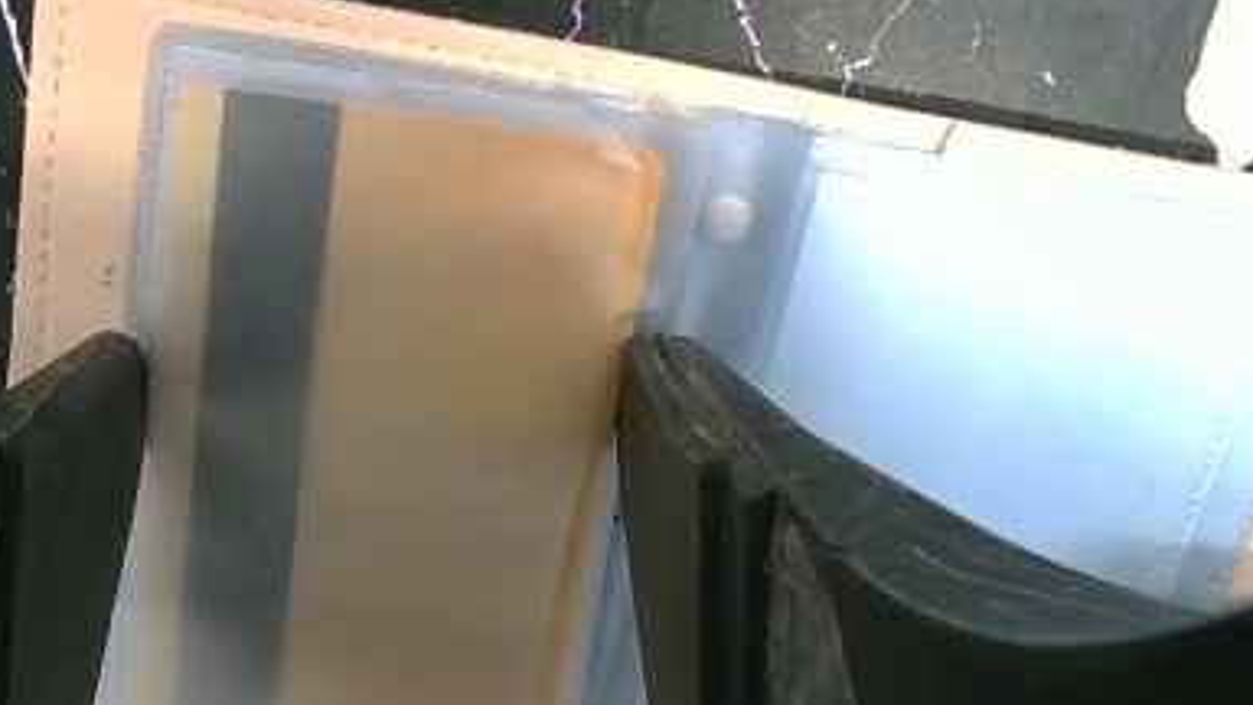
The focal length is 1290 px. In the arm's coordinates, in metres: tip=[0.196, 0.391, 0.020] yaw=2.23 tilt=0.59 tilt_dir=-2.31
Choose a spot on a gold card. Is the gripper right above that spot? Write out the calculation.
Gold card: at (422, 501)
Where the gripper would land: (382, 359)
Gap right in the picture ≈ 0.005 m
Gap up in the picture ≈ -0.018 m
Picture right, in the arm's axes = (cos(yaw), sin(yaw)) = (cos(2.23), sin(2.23)) = (-0.612, 0.790)
Picture up, in the arm's axes = (-sin(yaw), cos(yaw)) = (-0.790, -0.612)
Move = gap right · picture right + gap up · picture up = 0.005 · (-0.612, 0.790) + (-0.018) · (-0.790, -0.612) = (0.011, 0.015) m
Goal = tip + move = (0.196, 0.391) + (0.011, 0.015) = (0.207, 0.406) m
Distance to move = √(0.011² + 0.015²) = 0.019 m
Lined up (within 0.02 m)? 0.019 < 0.02, so yes
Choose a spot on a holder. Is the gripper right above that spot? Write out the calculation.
Holder: at (1104, 350)
Where the gripper would land: (382, 359)
Gap right in the picture ≈ 0.082 m
Gap up in the picture ≈ 0.003 m
Picture right, in the arm's axes = (cos(yaw), sin(yaw)) = (cos(2.23), sin(2.23)) = (-0.612, 0.790)
Picture up, in the arm's axes = (-sin(yaw), cos(yaw)) = (-0.790, -0.612)
Move = gap right · picture right + gap up · picture up = 0.082 · (-0.612, 0.790) + 0.003 · (-0.790, -0.612) = (-0.053, 0.063) m
Goal = tip + move = (0.196, 0.391) + (-0.053, 0.063) = (0.143, 0.454) m
Distance to move = √((-0.053)² + 0.063²) = 0.082 m
Lined up (within 0.02 m)? 0.082 ≥ 0.02, so no
